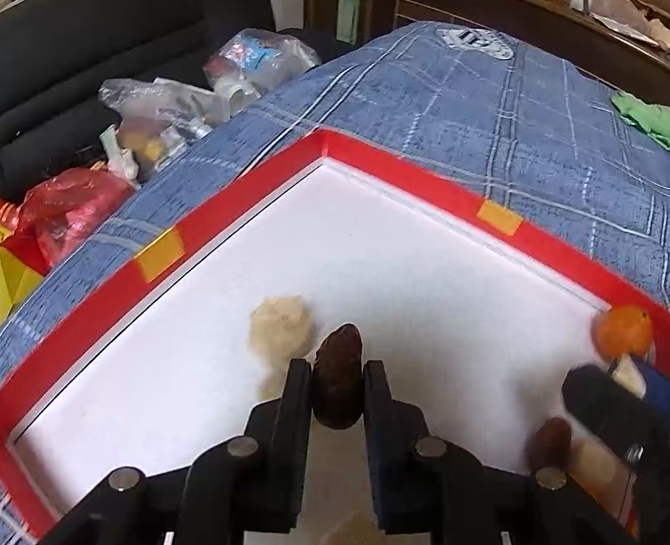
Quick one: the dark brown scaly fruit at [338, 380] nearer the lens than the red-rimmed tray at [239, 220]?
Yes
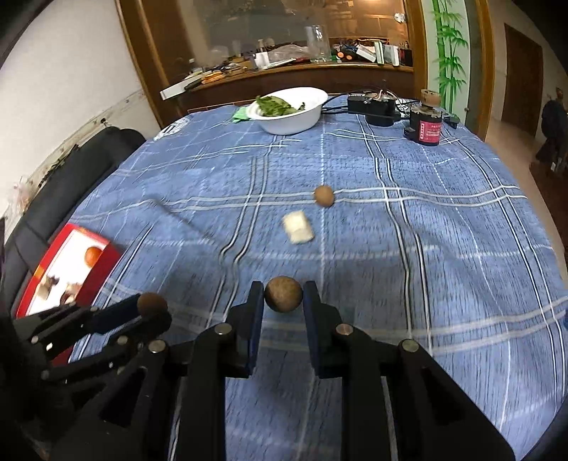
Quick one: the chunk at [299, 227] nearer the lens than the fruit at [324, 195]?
Yes
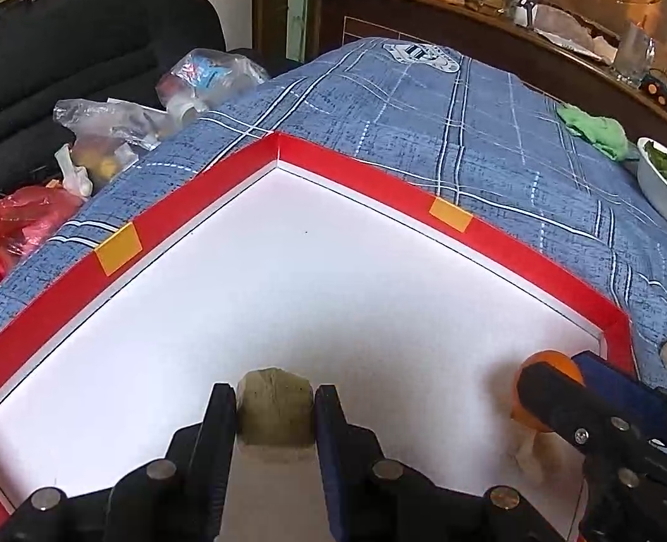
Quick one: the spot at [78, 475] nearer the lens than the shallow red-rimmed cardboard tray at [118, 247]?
Yes
